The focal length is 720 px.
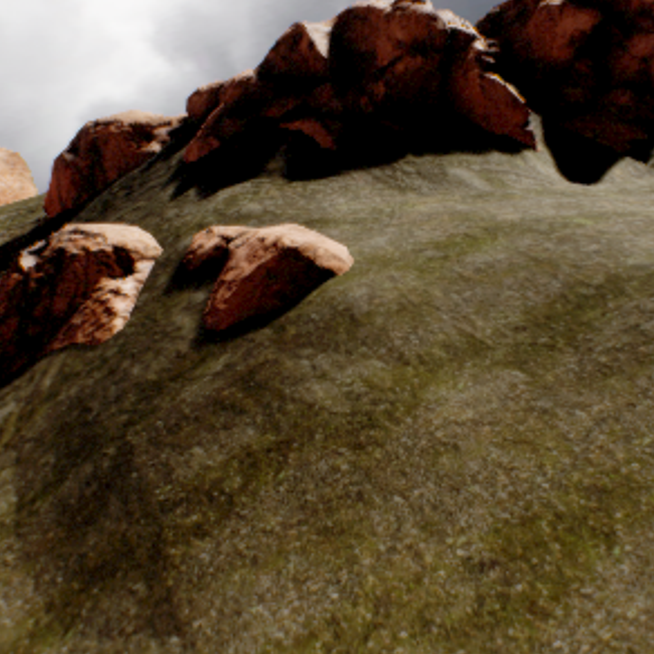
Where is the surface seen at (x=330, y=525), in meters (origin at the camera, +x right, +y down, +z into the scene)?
(0.09, 2.49, 9.32)

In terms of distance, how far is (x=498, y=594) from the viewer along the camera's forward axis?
809 cm

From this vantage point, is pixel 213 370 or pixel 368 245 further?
pixel 368 245

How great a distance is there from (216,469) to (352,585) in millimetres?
3110

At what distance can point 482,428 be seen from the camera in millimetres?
10170

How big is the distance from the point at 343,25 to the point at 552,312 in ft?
52.2

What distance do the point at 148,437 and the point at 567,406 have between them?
666 centimetres

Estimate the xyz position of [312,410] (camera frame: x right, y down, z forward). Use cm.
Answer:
(-16, 125, 1114)

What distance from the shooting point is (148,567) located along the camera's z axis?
974 cm

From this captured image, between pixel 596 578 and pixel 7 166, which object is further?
pixel 7 166

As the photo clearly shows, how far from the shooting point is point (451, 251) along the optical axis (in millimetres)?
14490

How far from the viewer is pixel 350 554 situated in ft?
29.1

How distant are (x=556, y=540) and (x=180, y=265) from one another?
11657 mm

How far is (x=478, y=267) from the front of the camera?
45.1 feet

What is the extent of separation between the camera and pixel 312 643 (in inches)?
315

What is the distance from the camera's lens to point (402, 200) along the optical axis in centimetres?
1822

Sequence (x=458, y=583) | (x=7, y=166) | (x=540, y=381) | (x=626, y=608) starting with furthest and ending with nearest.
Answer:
(x=7, y=166) → (x=540, y=381) → (x=458, y=583) → (x=626, y=608)

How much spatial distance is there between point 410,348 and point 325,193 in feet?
27.0

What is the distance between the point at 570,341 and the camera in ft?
37.6

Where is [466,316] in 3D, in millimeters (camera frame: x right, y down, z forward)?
(2490, -198, 12339)

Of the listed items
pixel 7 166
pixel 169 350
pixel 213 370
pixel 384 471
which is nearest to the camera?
pixel 384 471

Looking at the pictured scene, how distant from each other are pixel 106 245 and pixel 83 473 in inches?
317

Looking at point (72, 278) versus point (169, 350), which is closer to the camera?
point (169, 350)
